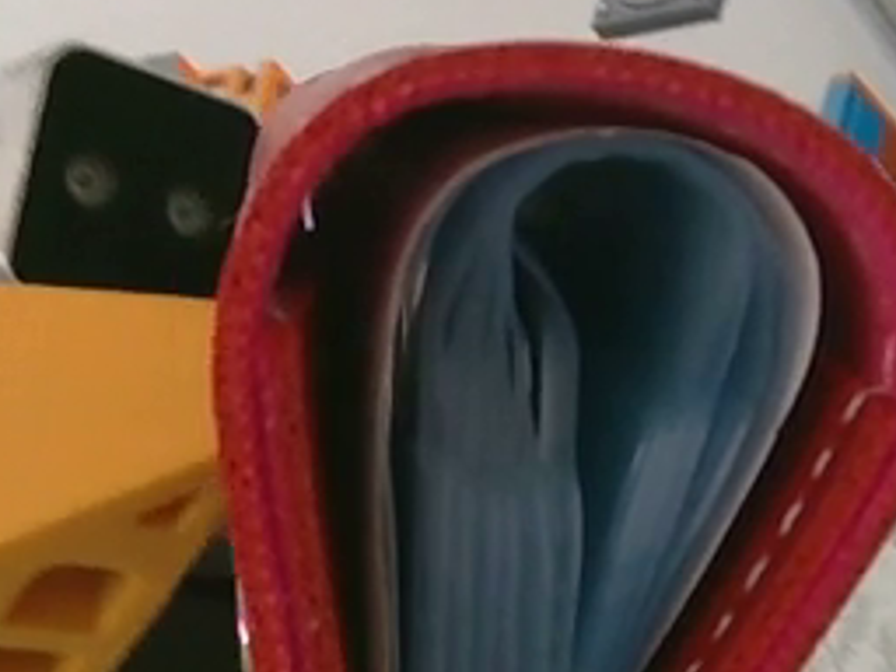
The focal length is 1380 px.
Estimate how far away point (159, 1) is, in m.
0.670
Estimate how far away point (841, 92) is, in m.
0.810
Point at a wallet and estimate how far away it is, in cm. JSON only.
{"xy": [586, 334], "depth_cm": 6.7}
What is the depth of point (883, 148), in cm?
82.4
